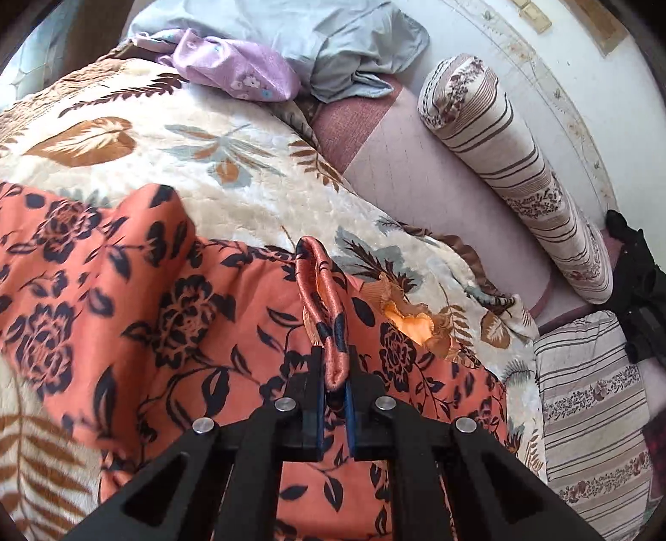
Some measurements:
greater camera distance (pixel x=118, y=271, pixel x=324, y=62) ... pixel x=324, y=62
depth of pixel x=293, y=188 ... 0.330 m
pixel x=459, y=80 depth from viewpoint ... 0.279 m
